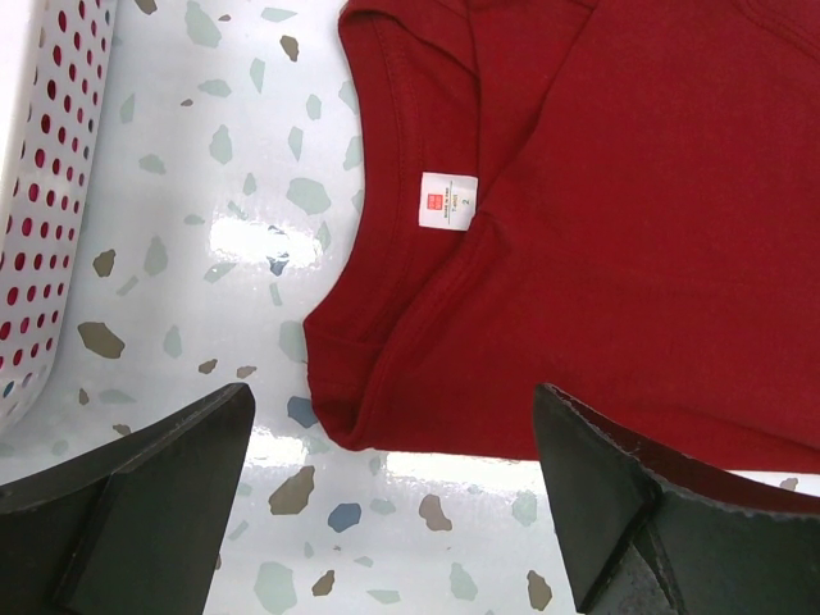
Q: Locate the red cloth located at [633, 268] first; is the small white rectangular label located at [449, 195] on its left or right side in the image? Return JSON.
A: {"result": "left"}
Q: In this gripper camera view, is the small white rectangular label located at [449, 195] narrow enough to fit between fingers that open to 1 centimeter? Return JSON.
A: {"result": false}
